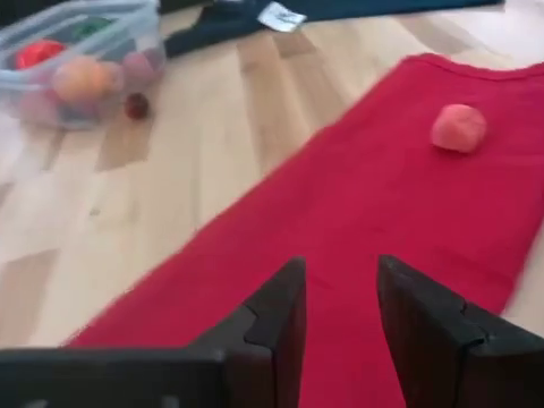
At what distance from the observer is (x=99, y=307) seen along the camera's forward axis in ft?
0.68

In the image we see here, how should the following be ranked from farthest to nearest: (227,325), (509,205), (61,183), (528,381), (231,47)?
(231,47) > (61,183) > (509,205) > (227,325) > (528,381)

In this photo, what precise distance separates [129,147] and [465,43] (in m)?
0.31

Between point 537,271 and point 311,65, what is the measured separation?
0.896 feet

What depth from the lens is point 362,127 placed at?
25.4 centimetres

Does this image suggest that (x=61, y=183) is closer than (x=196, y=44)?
Yes

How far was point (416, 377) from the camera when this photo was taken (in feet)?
0.24

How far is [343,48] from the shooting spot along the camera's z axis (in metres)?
0.37

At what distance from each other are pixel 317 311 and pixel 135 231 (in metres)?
0.14

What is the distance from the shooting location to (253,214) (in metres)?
0.22

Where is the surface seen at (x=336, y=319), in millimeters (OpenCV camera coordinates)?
(28, 49, 156)

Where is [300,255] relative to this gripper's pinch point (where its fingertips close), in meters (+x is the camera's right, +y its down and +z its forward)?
(-0.006, 0.008, 0.085)

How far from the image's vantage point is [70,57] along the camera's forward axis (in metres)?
0.32

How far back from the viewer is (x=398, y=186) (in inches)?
8.19

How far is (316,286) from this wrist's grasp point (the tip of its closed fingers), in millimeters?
68

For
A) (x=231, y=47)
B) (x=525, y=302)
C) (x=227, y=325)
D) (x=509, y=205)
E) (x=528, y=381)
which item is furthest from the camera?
(x=231, y=47)

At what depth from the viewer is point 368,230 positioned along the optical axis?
19.1 cm

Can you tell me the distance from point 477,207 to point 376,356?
0.10 m

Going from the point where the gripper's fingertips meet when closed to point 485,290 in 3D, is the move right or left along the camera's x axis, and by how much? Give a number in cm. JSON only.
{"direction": "right", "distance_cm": 7.0}

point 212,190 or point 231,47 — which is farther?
point 231,47

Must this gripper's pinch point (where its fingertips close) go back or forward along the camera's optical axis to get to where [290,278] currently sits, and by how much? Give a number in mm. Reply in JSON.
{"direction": "back", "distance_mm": 20}

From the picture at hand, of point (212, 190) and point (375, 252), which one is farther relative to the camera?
point (212, 190)

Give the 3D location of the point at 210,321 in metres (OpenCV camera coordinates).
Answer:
(-0.028, 0.055, 0.175)

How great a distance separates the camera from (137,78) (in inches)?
15.55

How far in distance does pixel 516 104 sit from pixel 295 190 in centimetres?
15.7

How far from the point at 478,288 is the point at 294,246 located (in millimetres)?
91

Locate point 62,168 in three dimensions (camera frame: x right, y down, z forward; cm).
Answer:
(-17.5, -3.0, 32.9)
